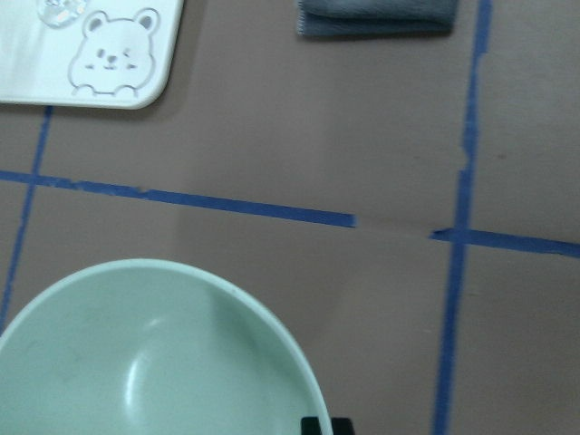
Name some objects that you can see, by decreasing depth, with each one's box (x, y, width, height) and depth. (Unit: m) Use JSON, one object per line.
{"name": "white bear tray", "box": [0, 0, 183, 109], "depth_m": 0.405}
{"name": "gray folded cloth", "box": [296, 0, 162, 36], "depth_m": 0.335}

